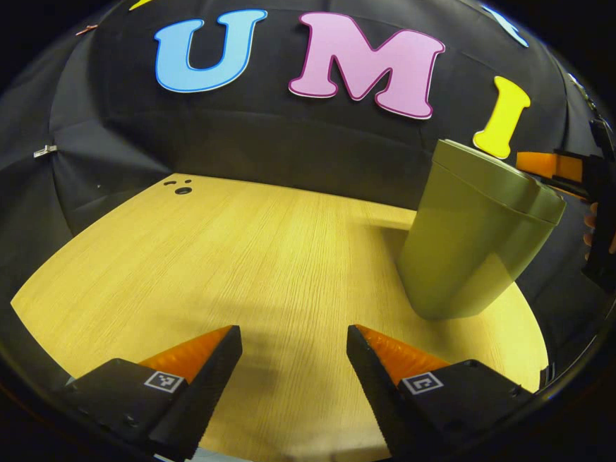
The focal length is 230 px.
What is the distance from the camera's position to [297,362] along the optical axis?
0.821 feet

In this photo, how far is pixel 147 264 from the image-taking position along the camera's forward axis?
1.135 ft

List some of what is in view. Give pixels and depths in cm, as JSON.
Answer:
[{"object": "pale green desktop bin", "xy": [468, 245], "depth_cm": 21.9}, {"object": "wooden table", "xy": [236, 266], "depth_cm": 39.1}]

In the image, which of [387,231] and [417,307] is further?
[387,231]

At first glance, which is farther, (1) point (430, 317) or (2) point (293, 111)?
(2) point (293, 111)

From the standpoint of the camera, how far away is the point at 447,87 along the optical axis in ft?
1.20

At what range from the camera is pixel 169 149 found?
57.5 centimetres

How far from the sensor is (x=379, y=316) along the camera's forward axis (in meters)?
0.34

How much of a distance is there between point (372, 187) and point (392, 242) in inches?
8.00

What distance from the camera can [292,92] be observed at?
1.476ft

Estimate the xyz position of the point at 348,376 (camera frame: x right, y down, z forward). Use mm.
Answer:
(57, 216, 236)

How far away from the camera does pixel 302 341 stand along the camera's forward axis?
0.28 meters

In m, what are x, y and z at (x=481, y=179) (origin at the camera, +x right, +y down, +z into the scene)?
(0.189, -0.062, 0.185)

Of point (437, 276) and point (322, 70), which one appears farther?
point (322, 70)

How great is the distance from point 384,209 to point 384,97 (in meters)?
0.39

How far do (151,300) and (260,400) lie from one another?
239mm

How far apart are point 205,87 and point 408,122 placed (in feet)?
1.74

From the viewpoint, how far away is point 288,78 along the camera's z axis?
1.385 ft
